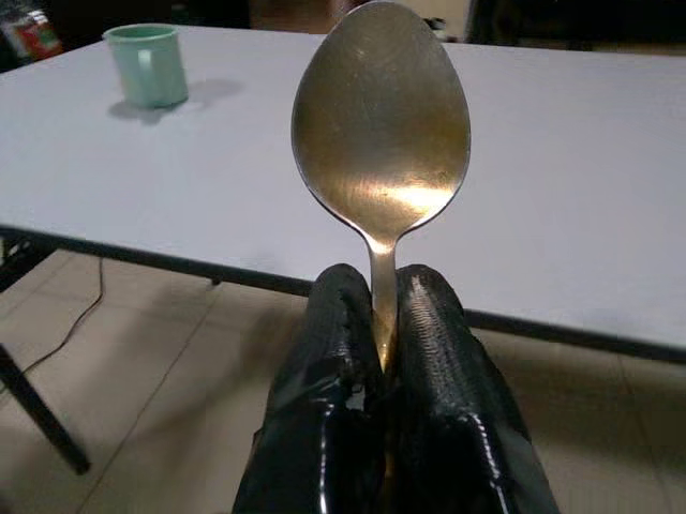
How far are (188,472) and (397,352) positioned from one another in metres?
0.892

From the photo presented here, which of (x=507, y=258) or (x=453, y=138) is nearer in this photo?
(x=453, y=138)

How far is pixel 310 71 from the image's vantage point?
0.118 metres

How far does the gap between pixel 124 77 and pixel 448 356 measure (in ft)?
1.761

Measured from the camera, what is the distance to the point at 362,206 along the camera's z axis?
11.1 centimetres

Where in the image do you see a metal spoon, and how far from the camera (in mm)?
(381, 129), 114 mm

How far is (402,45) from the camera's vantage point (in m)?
0.113

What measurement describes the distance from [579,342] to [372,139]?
191 mm

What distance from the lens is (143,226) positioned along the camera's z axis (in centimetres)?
31.3

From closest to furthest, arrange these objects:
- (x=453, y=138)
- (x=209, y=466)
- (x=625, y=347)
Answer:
1. (x=453, y=138)
2. (x=625, y=347)
3. (x=209, y=466)

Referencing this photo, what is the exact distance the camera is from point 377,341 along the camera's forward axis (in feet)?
0.276

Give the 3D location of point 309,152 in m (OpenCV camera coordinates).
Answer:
(-0.009, -0.026, 0.113)

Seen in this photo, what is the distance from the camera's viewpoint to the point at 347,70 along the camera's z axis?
0.374ft

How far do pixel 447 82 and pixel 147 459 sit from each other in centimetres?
94.2

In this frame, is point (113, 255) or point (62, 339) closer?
point (113, 255)

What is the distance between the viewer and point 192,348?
3.414 feet

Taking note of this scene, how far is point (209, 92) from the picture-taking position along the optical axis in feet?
1.799

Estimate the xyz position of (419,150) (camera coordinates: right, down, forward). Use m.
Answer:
(0.020, -0.026, 0.113)
